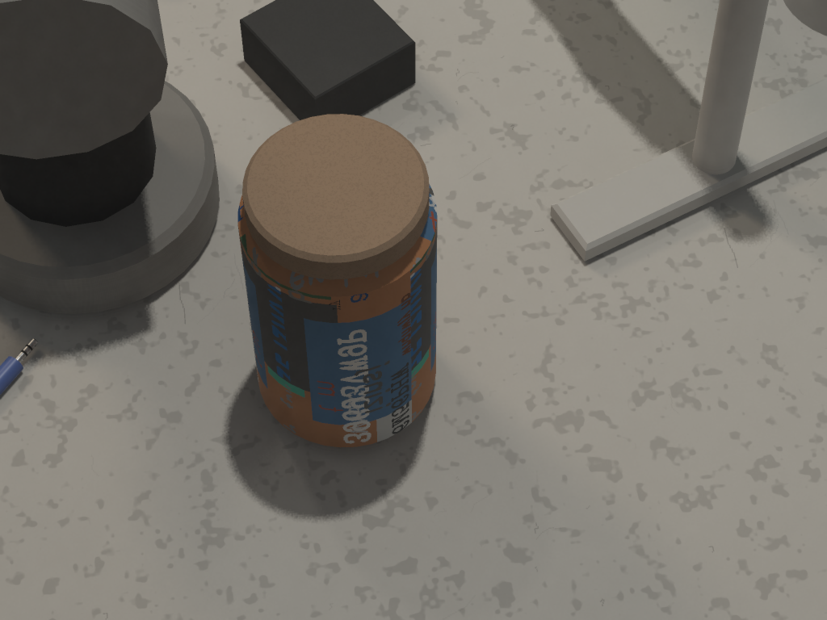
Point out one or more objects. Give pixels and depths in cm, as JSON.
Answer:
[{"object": "plug", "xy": [14, 366], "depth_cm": 88.9}, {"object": "jar", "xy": [341, 278], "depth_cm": 76.8}]

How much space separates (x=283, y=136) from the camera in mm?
791

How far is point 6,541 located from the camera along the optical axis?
2.789 feet

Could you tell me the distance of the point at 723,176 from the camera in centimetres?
94.1

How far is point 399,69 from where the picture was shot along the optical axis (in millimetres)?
971

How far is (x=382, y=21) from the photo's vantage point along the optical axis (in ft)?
3.181

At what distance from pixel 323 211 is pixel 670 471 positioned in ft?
0.670

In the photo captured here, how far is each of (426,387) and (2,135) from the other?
0.680 ft

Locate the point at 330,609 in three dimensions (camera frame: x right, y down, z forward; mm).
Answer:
(-34, 123, 832)

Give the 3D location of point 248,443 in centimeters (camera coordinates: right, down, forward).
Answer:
(-7.1, 5.8, 87.6)

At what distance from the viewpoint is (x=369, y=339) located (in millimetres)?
801

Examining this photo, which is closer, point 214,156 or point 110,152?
point 110,152

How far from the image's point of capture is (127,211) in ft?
2.960

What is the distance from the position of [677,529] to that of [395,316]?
0.159 meters

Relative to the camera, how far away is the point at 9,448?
87.5cm

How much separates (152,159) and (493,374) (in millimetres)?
182

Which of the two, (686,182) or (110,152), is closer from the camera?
(110,152)

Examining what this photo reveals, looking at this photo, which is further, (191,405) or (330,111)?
(330,111)
